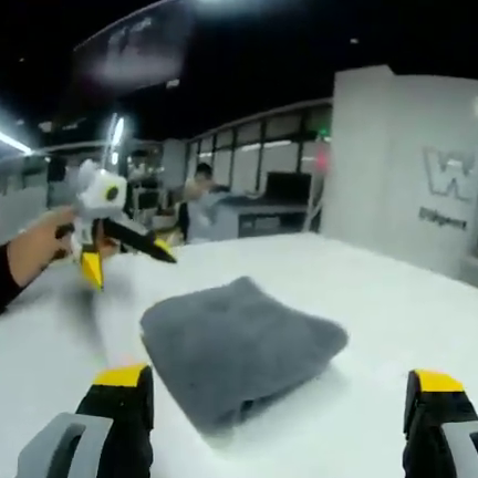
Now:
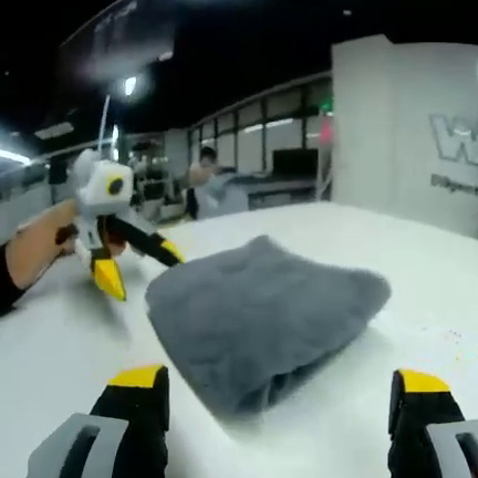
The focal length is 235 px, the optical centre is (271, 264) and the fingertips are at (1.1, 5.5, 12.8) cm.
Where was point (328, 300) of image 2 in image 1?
[292, 343]
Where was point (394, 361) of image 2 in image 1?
[349, 397]
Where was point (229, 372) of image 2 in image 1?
[207, 394]
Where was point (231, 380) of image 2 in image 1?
[209, 401]
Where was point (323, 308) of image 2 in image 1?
[288, 350]
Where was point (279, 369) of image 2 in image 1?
[248, 396]
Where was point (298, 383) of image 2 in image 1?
[262, 411]
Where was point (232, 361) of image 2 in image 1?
[210, 387]
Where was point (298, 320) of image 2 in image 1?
[267, 354]
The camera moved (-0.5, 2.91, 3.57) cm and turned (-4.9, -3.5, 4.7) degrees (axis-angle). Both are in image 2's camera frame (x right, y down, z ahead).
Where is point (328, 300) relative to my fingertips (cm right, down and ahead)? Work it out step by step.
Same point in image 1: (292, 343)
Lens distortion: too large to triangulate
Estimated depth ≈ 18.9 cm
Right of the camera ≈ 4.7 cm
Down from the camera ≈ 3.0 cm
From the fingertips = (right, down, depth) - fingertips = (4.7, 3.0, 18.9) - (1.1, 5.5, 12.8) = (3.6, -2.5, 6.1) cm
Would the fingertips close on that exact spot? no
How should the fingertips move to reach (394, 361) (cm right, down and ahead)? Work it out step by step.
Same point in image 1: (349, 397)
Lens distortion: too large to triangulate
Estimated depth ≈ 17.7 cm
Right of the camera ≈ 11.1 cm
Down from the camera ≈ 8.7 cm
From the fingertips = (right, down, depth) - fingertips = (11.1, 8.7, 17.7) - (1.1, 5.5, 12.8) = (10.0, 3.2, 4.9) cm
Would the fingertips close on that exact spot? no
